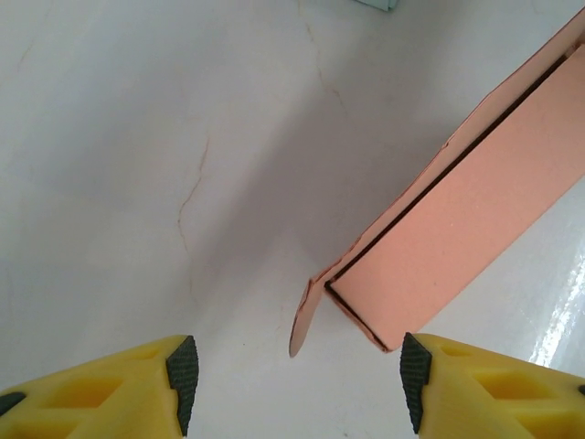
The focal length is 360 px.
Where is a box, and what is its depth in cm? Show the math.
Location: (515, 155)
Opposite edges: (425, 168), (502, 250)
Apparent size = √((502 − 425)² + (250 − 168)²) = 112 px
Physical size ≈ 4.5 cm
Depth = focal length × physical size / apparent size = 360 × 4.5 / 112 = 14.5 cm
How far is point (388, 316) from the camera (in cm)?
14.5
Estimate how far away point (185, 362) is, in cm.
8.6
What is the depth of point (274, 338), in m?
0.253
